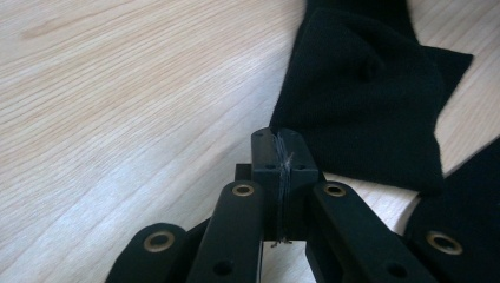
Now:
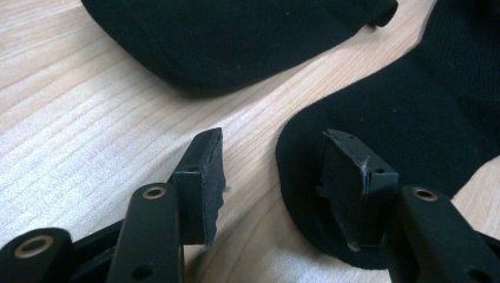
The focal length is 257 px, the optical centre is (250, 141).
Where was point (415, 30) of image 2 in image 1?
out of view
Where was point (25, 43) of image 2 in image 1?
[144, 140]
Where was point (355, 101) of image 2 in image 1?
[486, 175]
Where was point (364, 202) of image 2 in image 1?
on the gripper
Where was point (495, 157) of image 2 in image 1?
out of view
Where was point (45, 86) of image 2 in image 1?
[166, 186]
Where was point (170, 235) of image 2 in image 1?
on the gripper
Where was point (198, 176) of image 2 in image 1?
on the gripper
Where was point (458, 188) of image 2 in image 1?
out of view
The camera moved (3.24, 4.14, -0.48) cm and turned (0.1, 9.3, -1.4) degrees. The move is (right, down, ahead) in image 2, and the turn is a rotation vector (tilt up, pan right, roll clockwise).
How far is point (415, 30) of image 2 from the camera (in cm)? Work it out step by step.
Match in image 1: out of view, so can't triangulate
Estimated depth: about 19.2 cm
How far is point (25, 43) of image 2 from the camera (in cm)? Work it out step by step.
Match in image 1: (144, 140)
Lens distortion: small
Without the rotation = (144, 140) rotated by (-0.1, -9.3, 1.4) degrees = (91, 137)
Disparity in y = 137 - 43 = 94 px
Pixels from centre = 137 - 141 = -4 px
Depth = (focal length * move down - pixels from centre * move ahead) / disparity = (257 * 4.14 - (-4) * (-0.48)) / 94 = (1063.98 - 1.92) / 94 = 1062.06 / 94 = 11.3 cm
